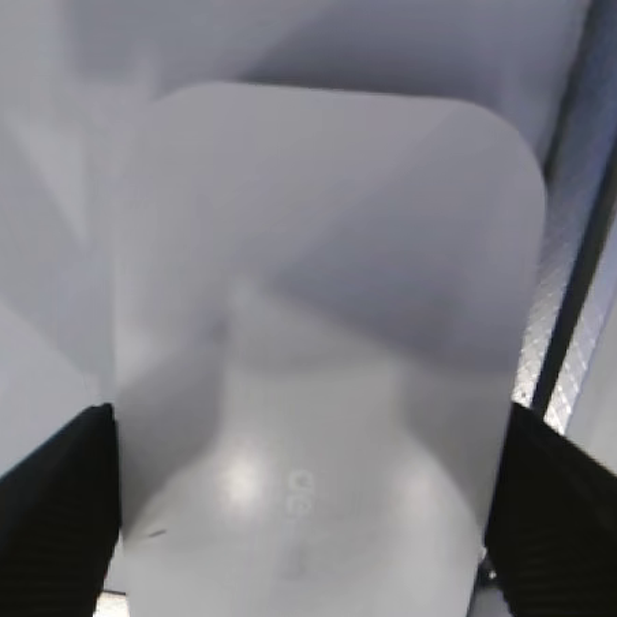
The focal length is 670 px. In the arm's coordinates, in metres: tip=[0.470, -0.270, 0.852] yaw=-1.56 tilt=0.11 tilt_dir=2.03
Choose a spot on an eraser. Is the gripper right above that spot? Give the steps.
Eraser: at (326, 341)
Where the gripper would land: (297, 443)
Error right in the image: about 0.005 m
Error up in the image: about 0.028 m
Image right, in the arm's axes = (cos(yaw), sin(yaw)) = (cos(-1.56), sin(-1.56)) = (0.011, -1.000)
Image up, in the arm's axes = (-sin(yaw), cos(yaw)) = (1.000, 0.011)
Move = error right * image right + error up * image up = 0.005 * (0.011, -1.000) + 0.028 * (1.000, 0.011) = (0.028, -0.005) m
Goal = tip + move = (0.470, -0.270) + (0.028, -0.005) = (0.498, -0.275) m
Distance to move = sqrt(0.028^2 + (-0.005)^2) = 0.028 m
Lined up (within 0.02 m)? 0.028 >= 0.02, so no
